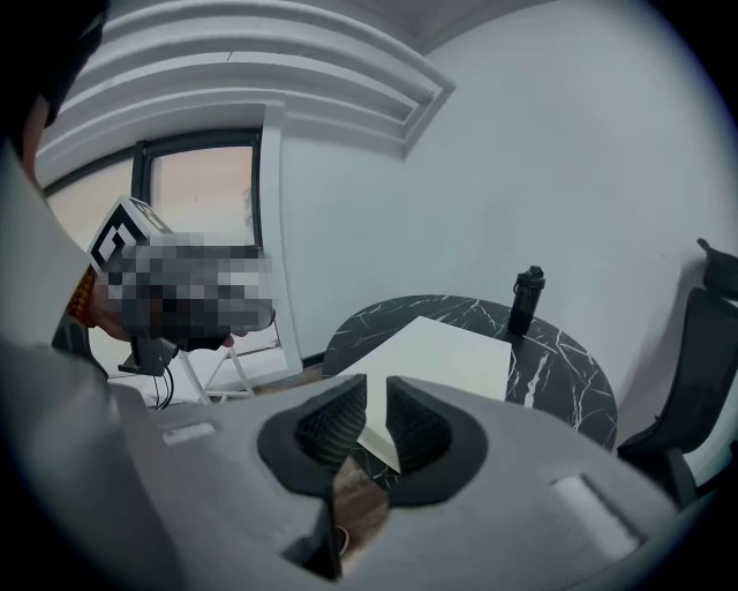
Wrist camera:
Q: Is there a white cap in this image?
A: No
Q: Work out whether the point at (x=326, y=323) or the bottle @ (x=526, y=299) is the more distant one.
A: The point at (x=326, y=323)
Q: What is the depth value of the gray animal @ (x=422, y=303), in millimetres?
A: Gray animal not visible
Q: Which one is deeper in the image, the point at (x=306, y=255) or the point at (x=384, y=270)?
A: The point at (x=384, y=270)
